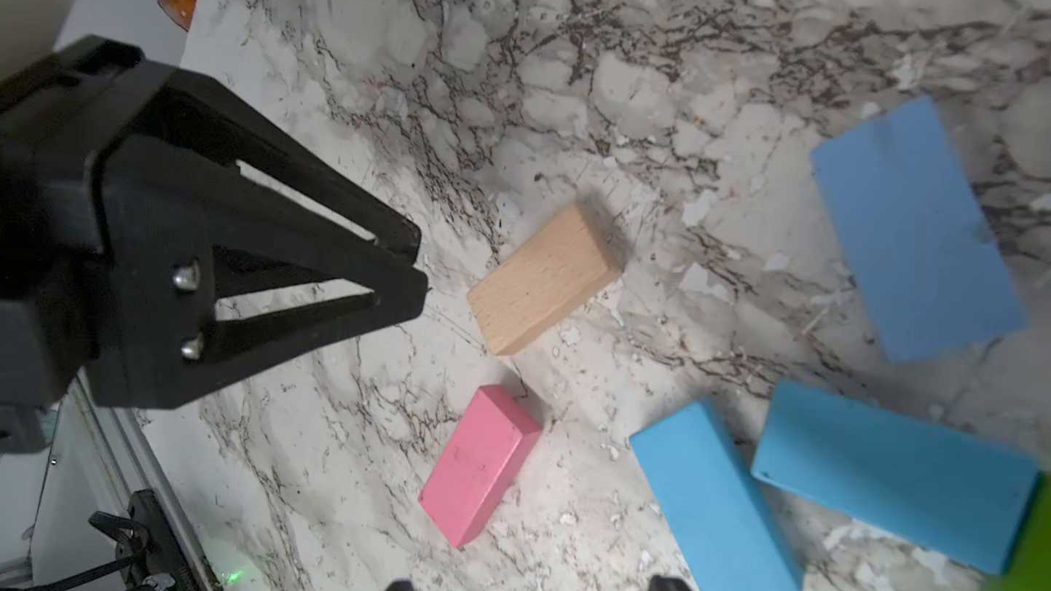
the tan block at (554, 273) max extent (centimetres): 5.9
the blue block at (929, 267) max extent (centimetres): 6.0
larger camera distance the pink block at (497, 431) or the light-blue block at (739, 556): pink block
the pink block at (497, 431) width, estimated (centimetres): 3.1
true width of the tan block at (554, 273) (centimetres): 3.2
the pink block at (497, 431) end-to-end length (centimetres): 6.3
